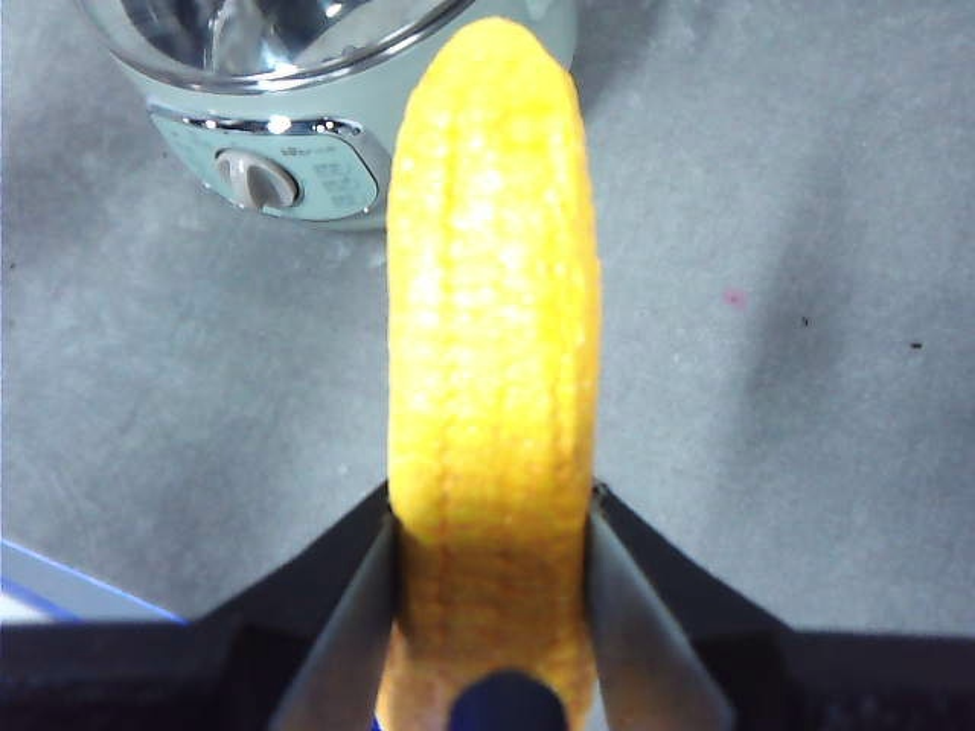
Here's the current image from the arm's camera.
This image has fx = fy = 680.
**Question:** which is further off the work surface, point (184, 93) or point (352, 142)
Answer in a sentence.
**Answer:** Of point (184, 93) and point (352, 142), point (184, 93) is higher.

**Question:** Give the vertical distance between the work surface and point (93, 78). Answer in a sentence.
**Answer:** Point (93, 78) is 0mm above the work surface.

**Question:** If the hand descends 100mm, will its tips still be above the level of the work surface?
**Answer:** Yep.

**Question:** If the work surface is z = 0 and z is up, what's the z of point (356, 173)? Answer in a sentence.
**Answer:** Relative to the work surface, the height of point (356, 173) is 83mm.

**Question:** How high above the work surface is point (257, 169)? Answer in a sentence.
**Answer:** Measured up from the work surface, point (257, 169) is at 96mm.

